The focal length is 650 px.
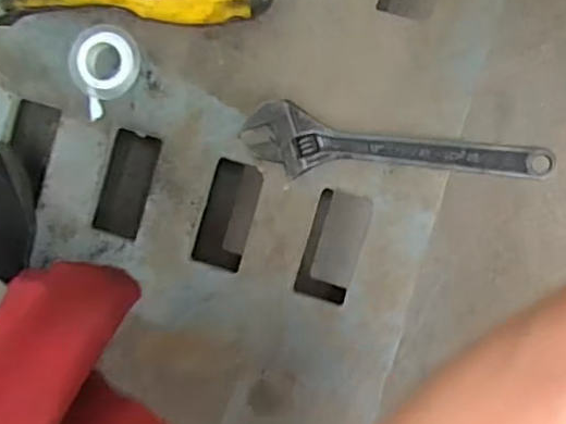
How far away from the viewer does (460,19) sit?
0.597 m

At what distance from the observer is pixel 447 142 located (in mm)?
592

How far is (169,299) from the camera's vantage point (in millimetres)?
657

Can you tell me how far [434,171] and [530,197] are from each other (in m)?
0.463

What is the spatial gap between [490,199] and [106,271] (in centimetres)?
63.8

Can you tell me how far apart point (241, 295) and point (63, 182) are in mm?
215

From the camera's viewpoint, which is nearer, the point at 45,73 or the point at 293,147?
the point at 293,147

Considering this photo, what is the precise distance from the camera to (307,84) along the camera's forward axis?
628 mm

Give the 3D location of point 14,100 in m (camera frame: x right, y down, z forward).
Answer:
(-0.269, -0.113, 0.700)

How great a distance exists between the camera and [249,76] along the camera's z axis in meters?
0.640

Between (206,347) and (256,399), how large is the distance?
72mm

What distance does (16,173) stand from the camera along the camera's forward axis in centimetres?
67.6

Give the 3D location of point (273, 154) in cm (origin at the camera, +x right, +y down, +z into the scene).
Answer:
(-0.7, -5.4, 61.7)

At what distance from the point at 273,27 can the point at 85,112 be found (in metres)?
0.205

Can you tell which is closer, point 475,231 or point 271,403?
point 271,403

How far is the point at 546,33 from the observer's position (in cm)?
90.7

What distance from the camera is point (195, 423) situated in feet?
2.200

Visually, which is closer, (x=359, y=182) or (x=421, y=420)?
(x=421, y=420)

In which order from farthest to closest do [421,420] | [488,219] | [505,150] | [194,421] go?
[488,219] > [194,421] > [505,150] > [421,420]

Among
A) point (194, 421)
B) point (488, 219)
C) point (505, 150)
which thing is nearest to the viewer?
point (505, 150)

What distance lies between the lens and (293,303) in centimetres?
62.8

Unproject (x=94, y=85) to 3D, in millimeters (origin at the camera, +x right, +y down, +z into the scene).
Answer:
(-180, -122, 656)

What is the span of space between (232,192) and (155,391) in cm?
22.6
